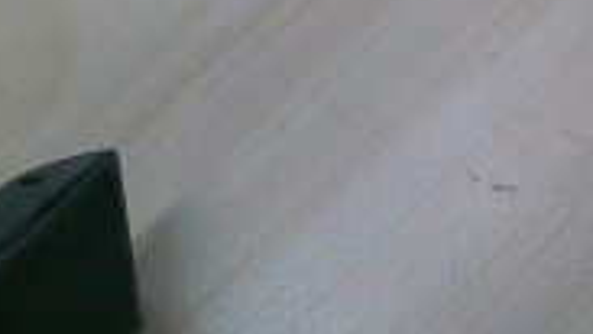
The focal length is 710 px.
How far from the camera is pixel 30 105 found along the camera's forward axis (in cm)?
12.0

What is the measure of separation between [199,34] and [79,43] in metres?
0.020

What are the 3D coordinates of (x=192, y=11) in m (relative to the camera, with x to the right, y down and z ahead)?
(-0.017, -0.027, 0.124)

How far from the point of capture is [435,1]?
0.390 feet

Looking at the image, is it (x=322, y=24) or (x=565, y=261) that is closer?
(x=565, y=261)

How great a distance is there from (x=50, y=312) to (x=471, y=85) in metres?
0.070

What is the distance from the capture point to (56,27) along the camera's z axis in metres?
0.126

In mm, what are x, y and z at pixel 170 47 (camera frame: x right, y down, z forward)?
(-21, -20, 121)

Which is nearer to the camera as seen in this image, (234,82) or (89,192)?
(89,192)

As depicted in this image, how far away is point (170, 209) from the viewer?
0.110 m

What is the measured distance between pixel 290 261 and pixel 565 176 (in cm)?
4.3

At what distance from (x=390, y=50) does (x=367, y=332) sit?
46 millimetres

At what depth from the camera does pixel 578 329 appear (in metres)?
0.095

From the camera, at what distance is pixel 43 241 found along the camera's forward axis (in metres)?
0.073

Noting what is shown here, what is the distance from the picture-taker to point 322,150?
0.110 metres

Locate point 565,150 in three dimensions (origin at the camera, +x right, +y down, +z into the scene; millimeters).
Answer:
(42, -2, 105)

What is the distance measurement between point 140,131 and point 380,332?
0.161 feet

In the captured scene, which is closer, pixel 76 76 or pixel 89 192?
pixel 89 192

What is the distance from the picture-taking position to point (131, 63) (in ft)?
0.397

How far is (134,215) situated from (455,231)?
48 millimetres

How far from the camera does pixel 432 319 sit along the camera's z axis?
9.8 cm
